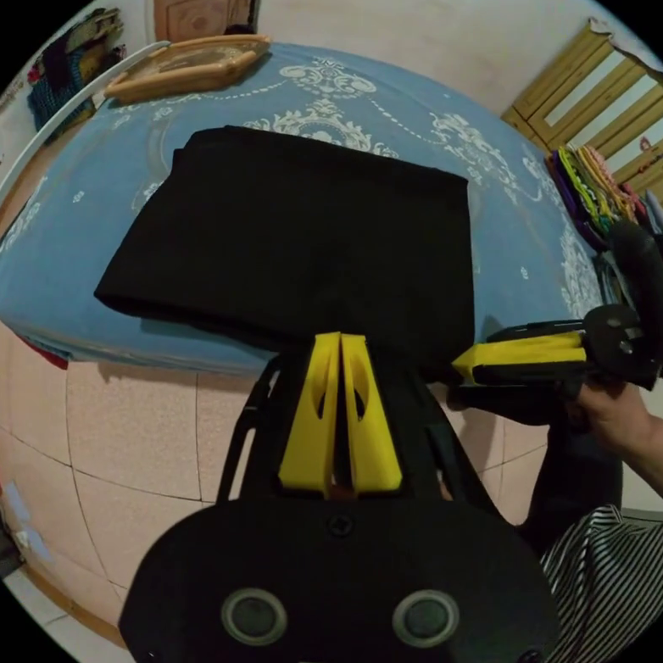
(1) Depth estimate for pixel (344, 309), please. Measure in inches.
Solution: 8.7 in
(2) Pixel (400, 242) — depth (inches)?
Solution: 10.1 in
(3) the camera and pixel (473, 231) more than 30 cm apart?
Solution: Yes
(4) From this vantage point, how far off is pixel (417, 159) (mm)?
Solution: 374 mm
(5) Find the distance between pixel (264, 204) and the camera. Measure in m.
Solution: 0.217 m
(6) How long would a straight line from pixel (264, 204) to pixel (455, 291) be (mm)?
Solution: 238 mm
